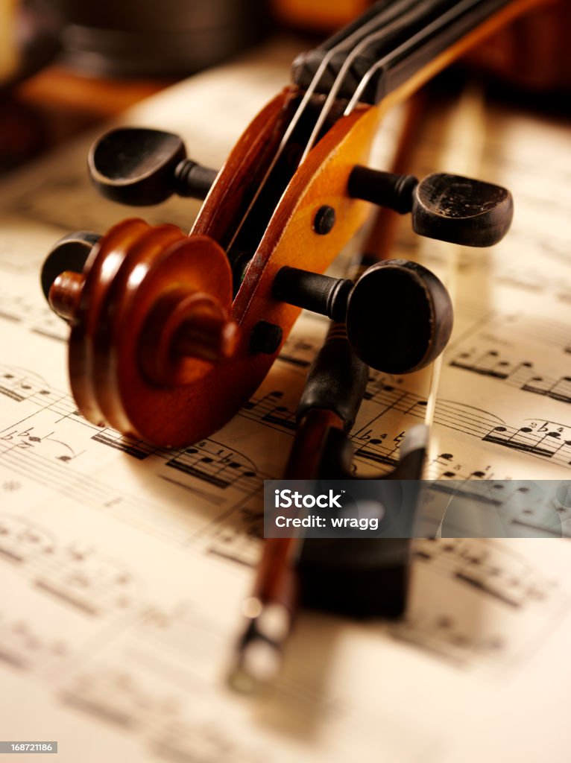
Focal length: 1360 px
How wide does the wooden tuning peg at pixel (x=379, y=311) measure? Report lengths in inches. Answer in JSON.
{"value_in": 1.0}
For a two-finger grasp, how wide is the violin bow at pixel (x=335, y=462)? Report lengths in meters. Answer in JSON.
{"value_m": 0.030}
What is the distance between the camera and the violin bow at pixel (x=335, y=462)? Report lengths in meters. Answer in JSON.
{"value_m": 0.314}
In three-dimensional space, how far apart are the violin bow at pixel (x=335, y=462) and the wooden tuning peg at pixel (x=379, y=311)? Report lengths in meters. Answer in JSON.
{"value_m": 0.037}
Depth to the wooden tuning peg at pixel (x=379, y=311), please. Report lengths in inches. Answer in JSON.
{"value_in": 12.7}
